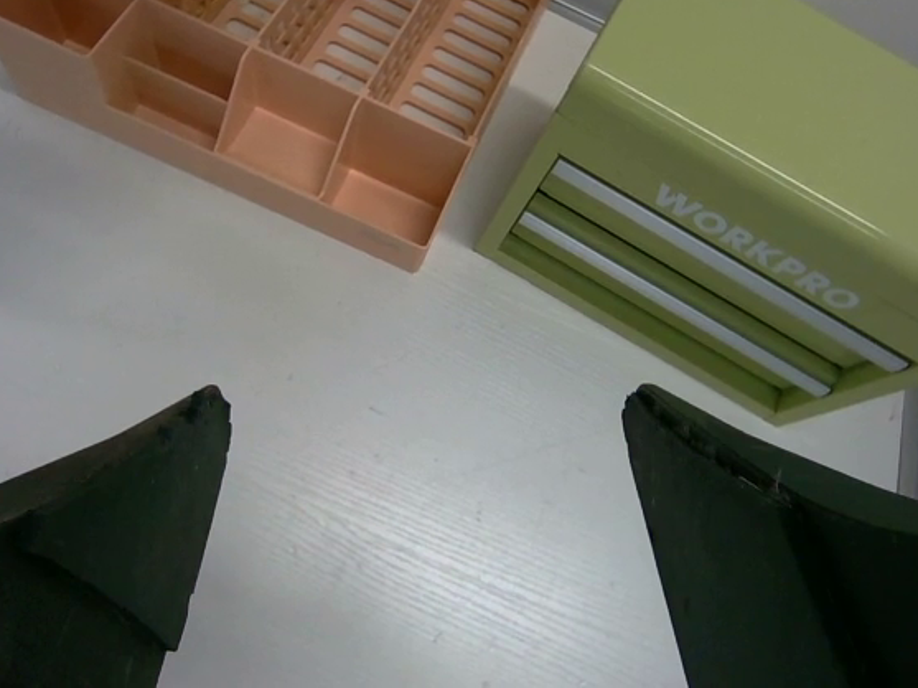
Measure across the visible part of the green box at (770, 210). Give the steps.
Physical size ≈ 23.8 cm
Opposite edges: (682, 365), (867, 41)
Apparent size = √((867 - 682)² + (365 - 41)²) = 373 px
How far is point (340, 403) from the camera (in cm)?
43.1
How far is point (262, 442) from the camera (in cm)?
41.2
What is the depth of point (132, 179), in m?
0.459
